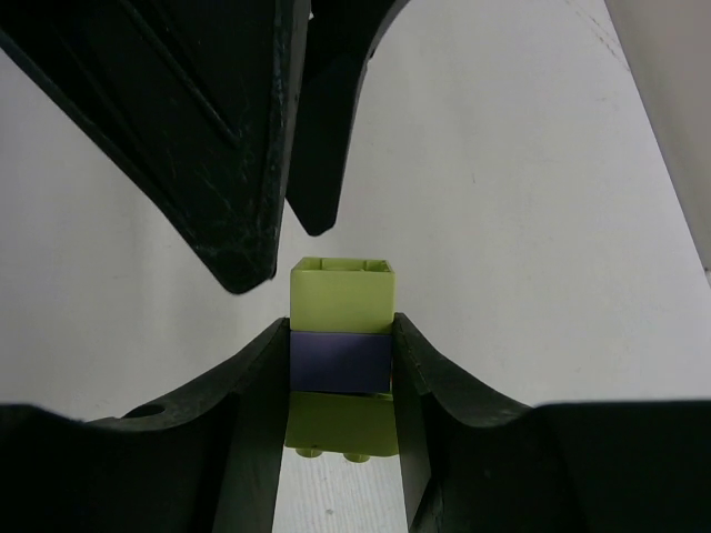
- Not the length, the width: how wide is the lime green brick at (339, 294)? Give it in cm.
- 3.1cm.
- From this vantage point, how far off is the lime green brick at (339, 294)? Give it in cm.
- 13.3cm.
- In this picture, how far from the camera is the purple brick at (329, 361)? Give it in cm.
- 13.6cm.
